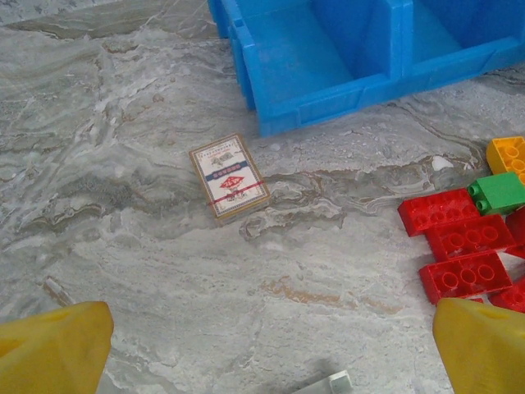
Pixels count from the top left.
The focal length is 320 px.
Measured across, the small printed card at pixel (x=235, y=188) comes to 2.2in.
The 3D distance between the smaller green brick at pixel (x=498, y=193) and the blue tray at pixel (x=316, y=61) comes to 10.2in.
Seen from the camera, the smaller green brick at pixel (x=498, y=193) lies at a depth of 11.5in.
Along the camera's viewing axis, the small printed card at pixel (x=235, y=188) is 12.7in out.
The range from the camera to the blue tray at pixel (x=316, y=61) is 16.4in.
